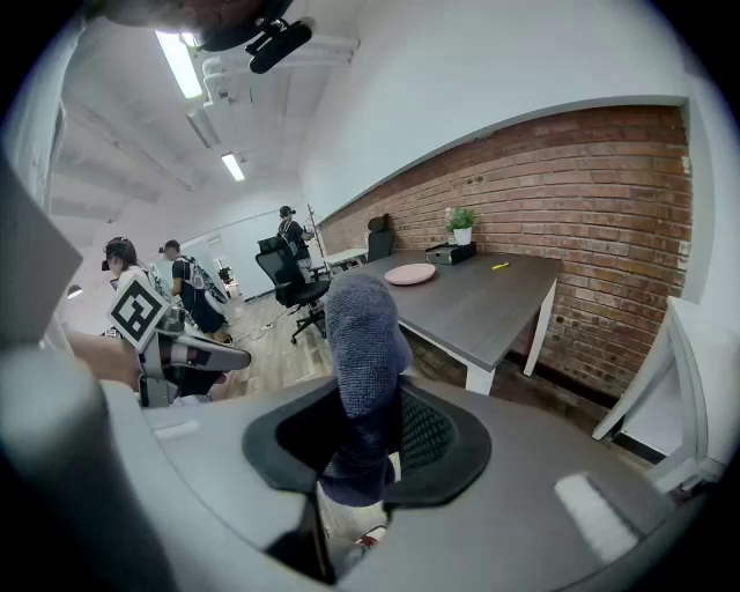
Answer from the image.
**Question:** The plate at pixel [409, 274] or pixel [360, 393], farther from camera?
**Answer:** plate at pixel [409, 274]

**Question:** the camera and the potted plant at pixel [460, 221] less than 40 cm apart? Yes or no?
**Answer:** No.

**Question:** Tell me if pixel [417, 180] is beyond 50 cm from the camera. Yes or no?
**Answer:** Yes.

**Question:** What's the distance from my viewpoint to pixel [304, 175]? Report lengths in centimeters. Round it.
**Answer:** 357

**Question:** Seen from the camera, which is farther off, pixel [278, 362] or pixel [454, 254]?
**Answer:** pixel [278, 362]

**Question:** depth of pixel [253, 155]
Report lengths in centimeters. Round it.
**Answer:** 265

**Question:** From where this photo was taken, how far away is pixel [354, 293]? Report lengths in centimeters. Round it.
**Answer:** 10

